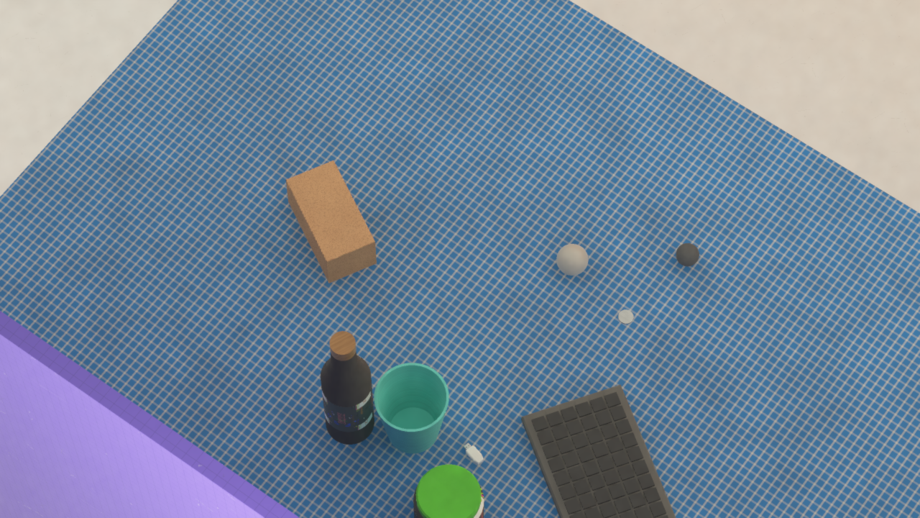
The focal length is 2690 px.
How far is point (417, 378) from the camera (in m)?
3.25
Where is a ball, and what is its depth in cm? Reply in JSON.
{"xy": [687, 255], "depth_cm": 337.4}
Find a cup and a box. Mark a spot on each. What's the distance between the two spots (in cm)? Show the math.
Cup: at (412, 406), depth ≈ 330.5 cm
Box: at (331, 221), depth ≈ 335.8 cm
Offset across the image ≈ 24.8 cm
Depth offset = 335.8 − 330.5 = 5.3 cm
Total distance = √(offset across the image² + depth offset²) = √(24.8² + 5.3²) = 25.4 cm
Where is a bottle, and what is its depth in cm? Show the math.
Pixel: (347, 392)
Edges: (322, 389), (371, 385)
Span in the image = √((371 − 322)² + (389 − 385)²) = 49 px
Real span ≈ 5.8 cm
Depth = focal length × real span ÷ span in the image = 2690 × 5.8 ÷ 49 = 318.4 cm
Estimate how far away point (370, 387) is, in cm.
319.1
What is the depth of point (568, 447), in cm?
326.9
